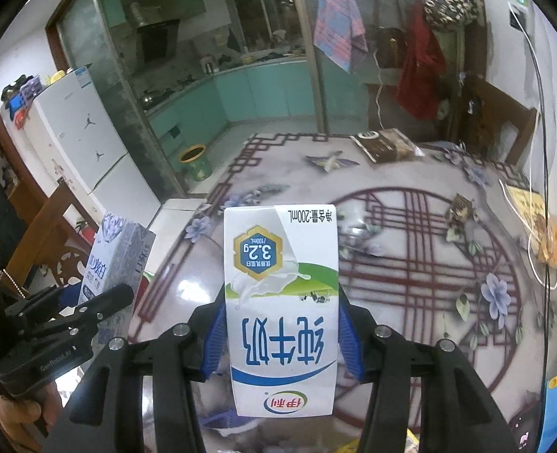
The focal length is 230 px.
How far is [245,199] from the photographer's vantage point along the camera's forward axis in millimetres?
480

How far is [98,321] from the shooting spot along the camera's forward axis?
0.111m

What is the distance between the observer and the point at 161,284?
373 mm

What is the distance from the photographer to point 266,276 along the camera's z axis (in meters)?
0.095

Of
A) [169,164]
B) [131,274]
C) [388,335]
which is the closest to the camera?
[388,335]

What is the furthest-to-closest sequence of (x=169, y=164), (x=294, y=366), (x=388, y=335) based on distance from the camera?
(x=169, y=164) → (x=294, y=366) → (x=388, y=335)

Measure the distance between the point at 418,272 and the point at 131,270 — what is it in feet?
1.179

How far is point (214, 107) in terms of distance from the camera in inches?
94.43

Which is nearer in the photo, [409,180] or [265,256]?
[265,256]

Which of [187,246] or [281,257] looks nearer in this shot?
[281,257]

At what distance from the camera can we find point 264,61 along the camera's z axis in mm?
2033

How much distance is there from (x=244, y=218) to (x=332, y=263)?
0.043 metres

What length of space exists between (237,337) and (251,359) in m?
0.013

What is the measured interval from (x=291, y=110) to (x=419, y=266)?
2526mm

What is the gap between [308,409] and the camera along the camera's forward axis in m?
0.087

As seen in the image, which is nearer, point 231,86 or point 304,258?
point 304,258

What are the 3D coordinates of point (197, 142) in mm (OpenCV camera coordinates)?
(-875, -901, 2223)

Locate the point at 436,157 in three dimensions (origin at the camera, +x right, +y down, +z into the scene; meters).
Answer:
(0.403, -0.178, 0.461)

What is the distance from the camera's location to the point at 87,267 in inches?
5.83

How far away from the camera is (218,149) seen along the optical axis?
2338mm

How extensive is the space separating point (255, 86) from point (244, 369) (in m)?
2.744

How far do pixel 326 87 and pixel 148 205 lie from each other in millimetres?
1631

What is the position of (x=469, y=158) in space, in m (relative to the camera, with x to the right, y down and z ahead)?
(0.527, -0.193, 0.441)
